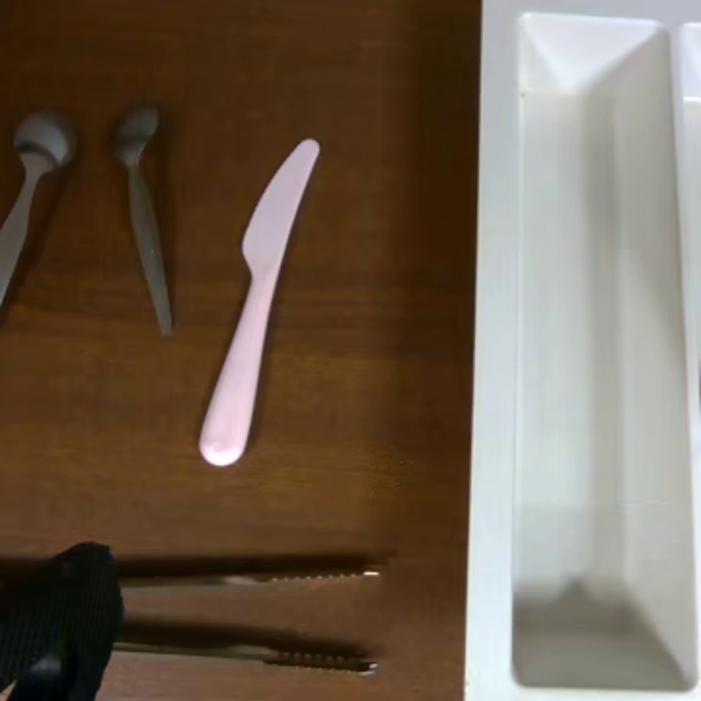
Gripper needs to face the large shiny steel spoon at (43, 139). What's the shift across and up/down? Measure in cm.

19.5 to the left / 2.8 up

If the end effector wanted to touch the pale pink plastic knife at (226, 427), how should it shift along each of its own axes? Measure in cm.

9.1 to the left / 9.1 down / 18.2 forward

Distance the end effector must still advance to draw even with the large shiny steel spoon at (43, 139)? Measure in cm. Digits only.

27.0

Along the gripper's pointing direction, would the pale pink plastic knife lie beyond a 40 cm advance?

nope

